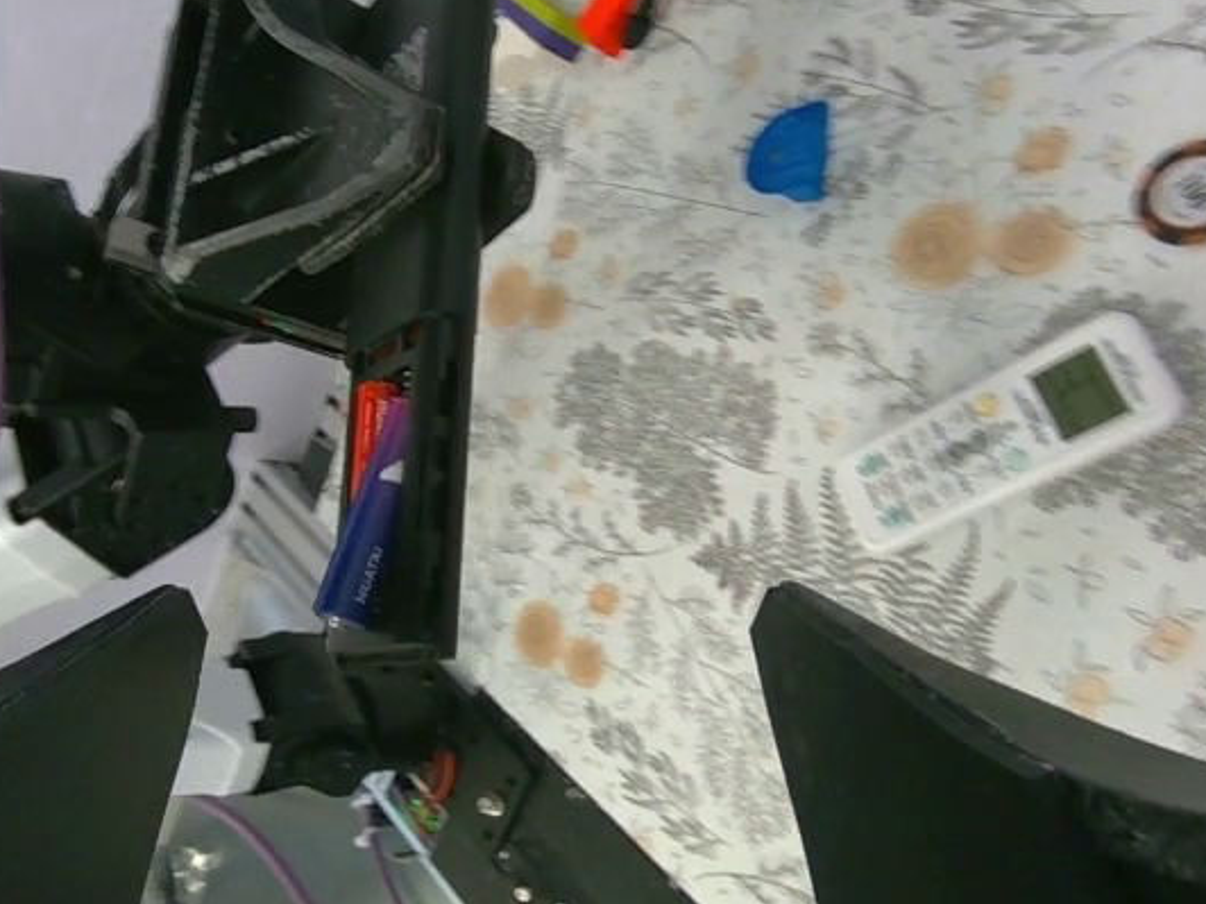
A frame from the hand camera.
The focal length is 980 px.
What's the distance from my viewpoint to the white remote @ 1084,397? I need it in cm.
Approx. 36.9 centimetres
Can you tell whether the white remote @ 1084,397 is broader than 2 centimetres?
Yes
